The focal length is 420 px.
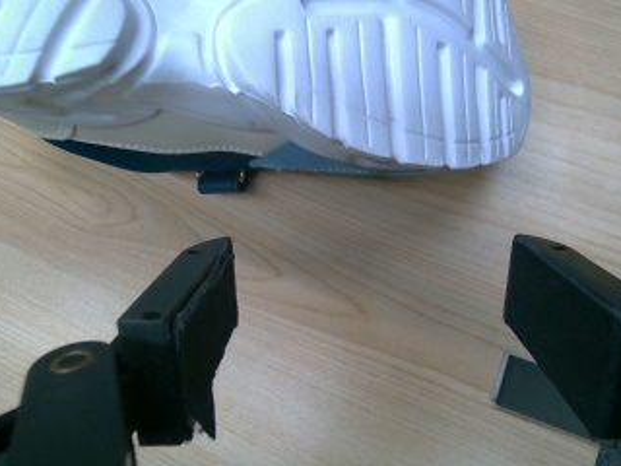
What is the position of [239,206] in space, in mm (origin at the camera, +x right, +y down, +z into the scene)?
(-32, -12, 197)

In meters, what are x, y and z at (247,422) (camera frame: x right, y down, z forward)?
(-0.026, 0.079, 0.177)

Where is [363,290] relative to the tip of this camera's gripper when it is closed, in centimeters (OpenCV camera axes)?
(0.7, 1.8, 6.9)

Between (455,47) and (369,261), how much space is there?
0.089m

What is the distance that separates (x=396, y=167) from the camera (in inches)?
5.40

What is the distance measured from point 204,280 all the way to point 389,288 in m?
0.110

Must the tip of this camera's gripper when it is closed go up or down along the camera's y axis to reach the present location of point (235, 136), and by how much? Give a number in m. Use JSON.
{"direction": "up", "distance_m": 0.039}

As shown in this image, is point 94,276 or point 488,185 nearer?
point 488,185

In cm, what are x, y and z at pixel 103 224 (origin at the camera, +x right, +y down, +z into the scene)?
(-9.8, -0.4, 20.7)

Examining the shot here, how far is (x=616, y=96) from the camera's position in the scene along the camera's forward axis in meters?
0.179

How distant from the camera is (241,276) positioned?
7.49 inches

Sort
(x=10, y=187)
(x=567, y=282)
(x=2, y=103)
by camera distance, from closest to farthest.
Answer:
(x=567, y=282), (x=2, y=103), (x=10, y=187)

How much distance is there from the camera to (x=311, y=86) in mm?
120

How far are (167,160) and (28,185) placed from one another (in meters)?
0.102

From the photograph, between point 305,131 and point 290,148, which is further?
point 290,148

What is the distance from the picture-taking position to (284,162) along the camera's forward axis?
159 mm

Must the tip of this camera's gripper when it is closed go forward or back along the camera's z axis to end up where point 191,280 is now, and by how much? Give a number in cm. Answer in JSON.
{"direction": "back", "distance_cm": 3.0}

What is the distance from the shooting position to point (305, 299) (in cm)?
18.3

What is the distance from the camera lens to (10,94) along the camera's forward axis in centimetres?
10.6

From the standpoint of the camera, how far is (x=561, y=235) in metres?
0.171

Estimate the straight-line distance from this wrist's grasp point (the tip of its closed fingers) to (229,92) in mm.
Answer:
61

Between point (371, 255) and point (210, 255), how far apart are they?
0.334 ft

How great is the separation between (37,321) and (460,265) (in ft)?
0.634

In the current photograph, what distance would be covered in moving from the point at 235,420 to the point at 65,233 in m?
0.120

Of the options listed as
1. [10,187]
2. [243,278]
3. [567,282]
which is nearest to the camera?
[567,282]

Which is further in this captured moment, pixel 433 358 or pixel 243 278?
pixel 243 278

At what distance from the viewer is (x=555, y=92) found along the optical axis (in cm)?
18.4
